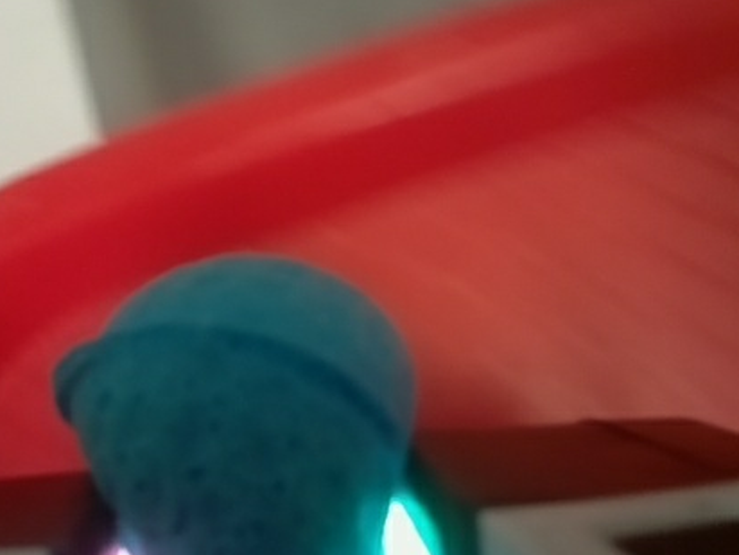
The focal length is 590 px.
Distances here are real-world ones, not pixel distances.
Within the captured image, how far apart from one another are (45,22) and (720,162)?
11.5cm

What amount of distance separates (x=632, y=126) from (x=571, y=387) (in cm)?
4.0

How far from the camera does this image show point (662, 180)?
0.095 metres

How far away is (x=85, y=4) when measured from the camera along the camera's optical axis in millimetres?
101

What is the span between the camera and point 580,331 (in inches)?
3.55

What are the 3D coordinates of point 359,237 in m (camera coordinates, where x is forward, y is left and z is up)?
(0.092, 0.001, 0.006)

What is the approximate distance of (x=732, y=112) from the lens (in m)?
0.097

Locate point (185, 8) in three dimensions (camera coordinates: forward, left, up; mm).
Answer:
(104, 33, 49)

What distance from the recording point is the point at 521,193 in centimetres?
9.4

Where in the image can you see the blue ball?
[248, 460]

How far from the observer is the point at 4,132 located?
0.096m

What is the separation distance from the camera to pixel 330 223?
0.092 metres

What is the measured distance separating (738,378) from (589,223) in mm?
30

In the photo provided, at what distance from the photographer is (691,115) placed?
3.80 inches
